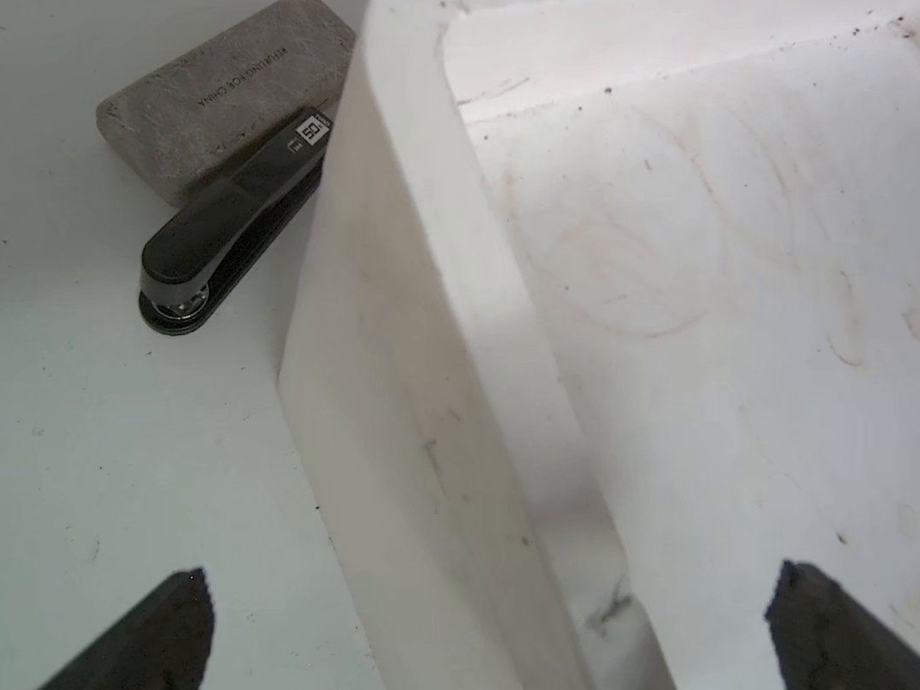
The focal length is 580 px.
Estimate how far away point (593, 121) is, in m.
0.155
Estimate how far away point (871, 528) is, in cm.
14.9
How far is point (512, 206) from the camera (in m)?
0.138
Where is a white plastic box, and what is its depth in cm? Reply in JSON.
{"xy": [727, 303], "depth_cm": 15.3}
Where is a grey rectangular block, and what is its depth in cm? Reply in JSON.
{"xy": [199, 113], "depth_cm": 33.8}
